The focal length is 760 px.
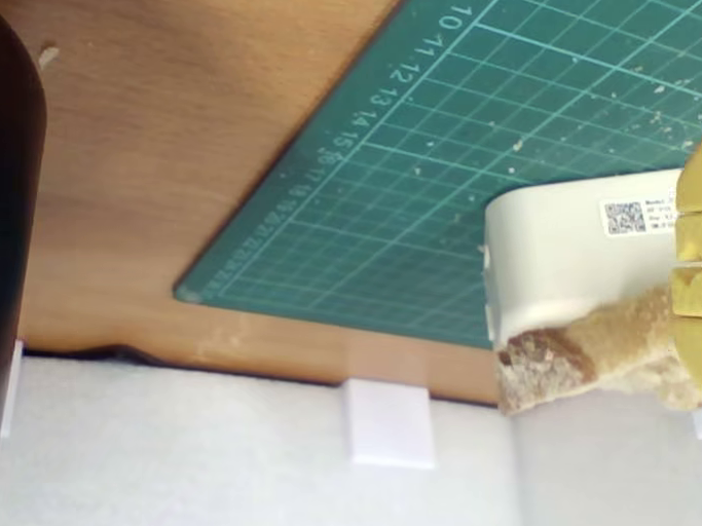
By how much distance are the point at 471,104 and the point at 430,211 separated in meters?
0.079

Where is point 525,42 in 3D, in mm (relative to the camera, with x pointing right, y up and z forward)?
(56, 71, 260)

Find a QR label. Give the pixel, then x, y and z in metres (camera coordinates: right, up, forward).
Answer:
(627,216), at (0.111, 0.019, 0.332)

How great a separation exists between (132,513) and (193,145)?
314 millimetres

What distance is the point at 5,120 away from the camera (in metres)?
0.186

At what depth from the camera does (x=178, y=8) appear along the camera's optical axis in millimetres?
240

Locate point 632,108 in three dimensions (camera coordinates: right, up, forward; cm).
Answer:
(10.1, 5.6, 29.8)

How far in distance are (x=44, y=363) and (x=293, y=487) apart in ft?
0.682

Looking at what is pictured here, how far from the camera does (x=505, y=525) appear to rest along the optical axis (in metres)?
0.657

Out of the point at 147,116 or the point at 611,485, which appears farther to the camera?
the point at 611,485

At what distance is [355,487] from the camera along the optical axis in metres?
0.604

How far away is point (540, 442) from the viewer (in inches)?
26.43

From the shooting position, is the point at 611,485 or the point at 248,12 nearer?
the point at 248,12

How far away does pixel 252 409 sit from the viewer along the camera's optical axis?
588 mm

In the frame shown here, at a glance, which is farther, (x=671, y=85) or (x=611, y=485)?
(x=611, y=485)

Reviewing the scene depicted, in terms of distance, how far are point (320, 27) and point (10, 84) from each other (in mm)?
104

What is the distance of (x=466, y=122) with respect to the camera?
30.0cm

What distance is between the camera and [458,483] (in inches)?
25.60
